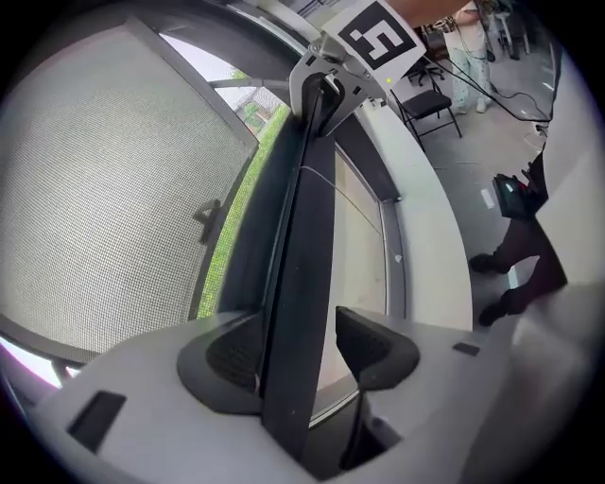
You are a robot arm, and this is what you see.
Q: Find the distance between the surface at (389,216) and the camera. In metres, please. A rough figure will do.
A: ~0.72 m
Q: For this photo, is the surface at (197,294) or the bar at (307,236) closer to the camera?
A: The bar at (307,236)
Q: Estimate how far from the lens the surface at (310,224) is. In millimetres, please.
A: ~131 mm
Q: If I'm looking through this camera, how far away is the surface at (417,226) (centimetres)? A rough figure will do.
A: ~62 cm
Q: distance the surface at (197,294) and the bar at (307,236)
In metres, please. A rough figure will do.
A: ~0.35 m
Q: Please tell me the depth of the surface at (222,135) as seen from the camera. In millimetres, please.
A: ~408 mm
